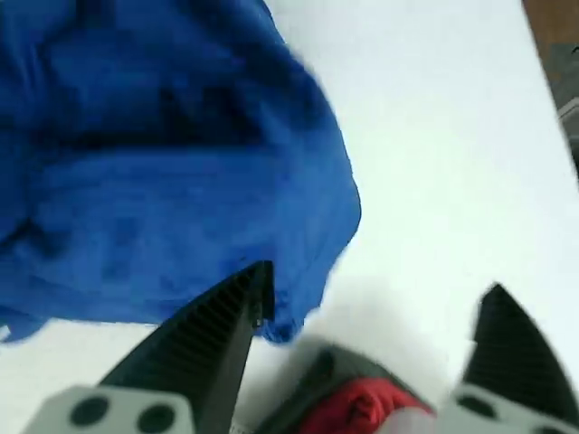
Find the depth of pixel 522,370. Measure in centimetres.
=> 8.1 centimetres
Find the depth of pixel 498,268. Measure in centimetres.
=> 29.7 centimetres
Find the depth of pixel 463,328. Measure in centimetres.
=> 29.4 centimetres
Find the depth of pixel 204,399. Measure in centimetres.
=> 8.0 centimetres
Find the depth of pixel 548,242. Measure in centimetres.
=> 31.0 centimetres
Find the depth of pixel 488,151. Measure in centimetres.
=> 27.9 centimetres
